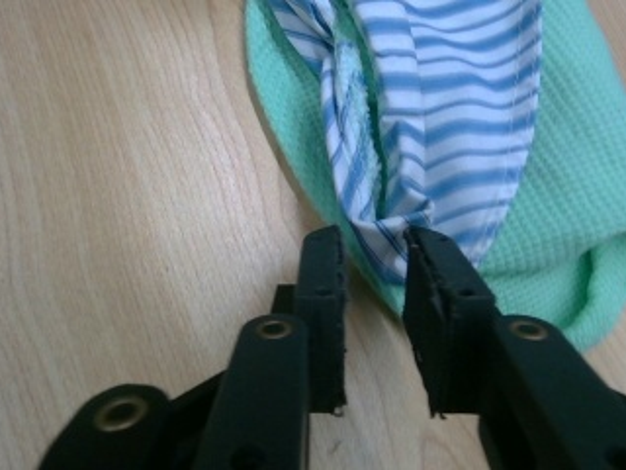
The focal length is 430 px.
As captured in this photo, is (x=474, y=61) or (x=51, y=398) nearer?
(x=51, y=398)

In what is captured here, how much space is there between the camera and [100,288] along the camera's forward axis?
107mm

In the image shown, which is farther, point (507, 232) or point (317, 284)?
point (507, 232)

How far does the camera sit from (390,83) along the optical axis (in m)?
0.120

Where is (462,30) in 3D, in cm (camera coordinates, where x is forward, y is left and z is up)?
(14.5, -5.2, 7.1)

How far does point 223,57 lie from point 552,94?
10.9 cm

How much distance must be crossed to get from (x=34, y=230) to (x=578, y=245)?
0.150 m

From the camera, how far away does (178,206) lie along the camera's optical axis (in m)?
0.117

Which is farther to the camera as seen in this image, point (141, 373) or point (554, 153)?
point (554, 153)

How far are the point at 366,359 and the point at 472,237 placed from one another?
44mm

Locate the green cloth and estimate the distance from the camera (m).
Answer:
(587,196), 0.128 m

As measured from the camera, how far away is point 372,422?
113 mm

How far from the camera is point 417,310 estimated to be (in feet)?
0.280

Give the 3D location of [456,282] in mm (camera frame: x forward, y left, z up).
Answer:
(75, -26, -9)

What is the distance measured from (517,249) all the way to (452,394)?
65 millimetres

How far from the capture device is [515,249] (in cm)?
12.4

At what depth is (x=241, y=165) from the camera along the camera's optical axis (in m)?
0.125

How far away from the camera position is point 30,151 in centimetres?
11.2
